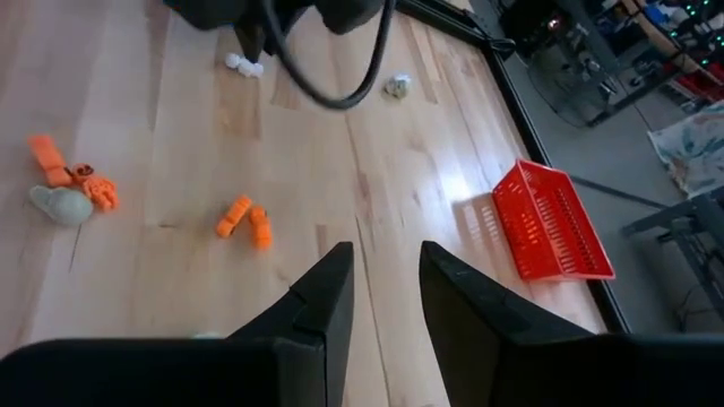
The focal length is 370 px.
Question: Can you tell me whether the surface at (82, 323) or the surface at (414, 269) is closer to the camera?
Answer: The surface at (82, 323)

Question: How far is the surface at (458, 215) to the surface at (221, 140)?
Answer: About 27.0 centimeters

Question: distance from camera to the surface at (386, 300)?
Answer: About 32.3 centimeters

